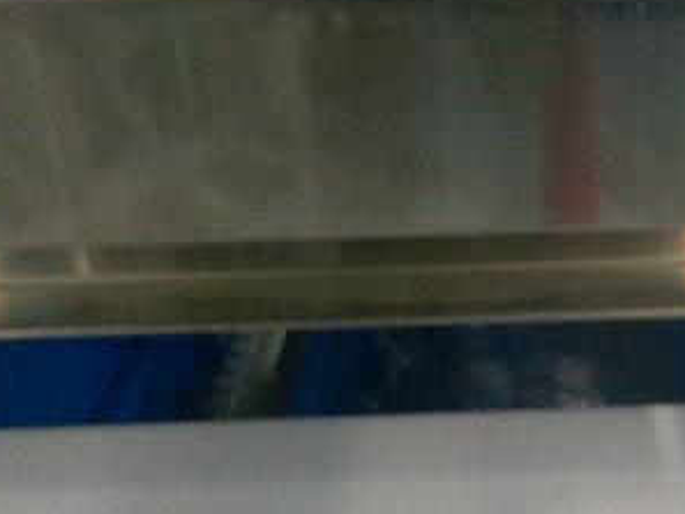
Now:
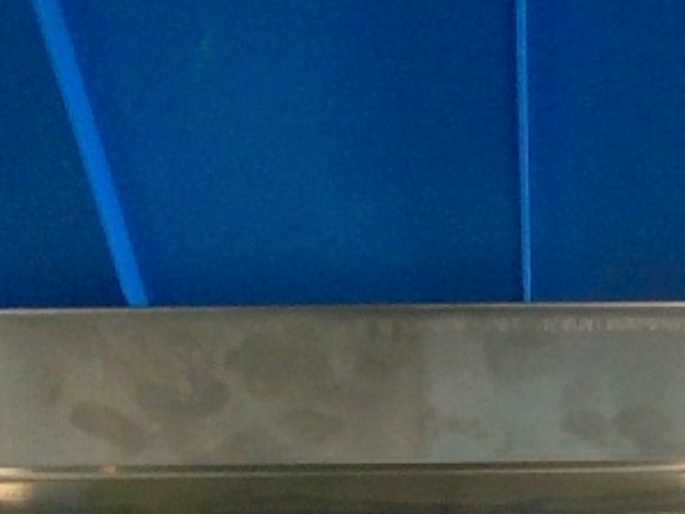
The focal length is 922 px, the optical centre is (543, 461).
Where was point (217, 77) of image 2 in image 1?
out of view
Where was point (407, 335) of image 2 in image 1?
[367, 32]
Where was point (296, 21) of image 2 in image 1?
out of view
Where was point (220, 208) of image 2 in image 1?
out of view
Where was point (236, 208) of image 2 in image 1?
out of view
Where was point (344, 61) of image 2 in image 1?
out of view
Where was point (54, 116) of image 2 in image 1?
out of view
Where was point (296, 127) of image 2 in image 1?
out of view
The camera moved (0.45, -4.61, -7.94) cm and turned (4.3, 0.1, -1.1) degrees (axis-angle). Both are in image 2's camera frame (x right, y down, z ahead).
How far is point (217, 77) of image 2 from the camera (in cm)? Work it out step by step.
Match in image 1: out of view, so can't triangulate
Estimated depth: about 27.1 cm
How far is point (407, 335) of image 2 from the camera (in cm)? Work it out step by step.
Match in image 1: (367, 32)
Lens distortion: small
Corrected for the turn = (367, 32) rotated by (-4.3, -0.1, 1.1) degrees = (378, 110)
Shift in y = 110 - 335 = -225 px
Pixels from centre = 110 - 461 = -351 px
Depth = (focal length * move down - pixels from centre * move ahead) / shift = (922 * (-4.61) - (-351) * (-7.94)) / (-225) = (-4250.42 - 2786.94) / (-225) = -7037.36 / (-225) = 31.3 cm
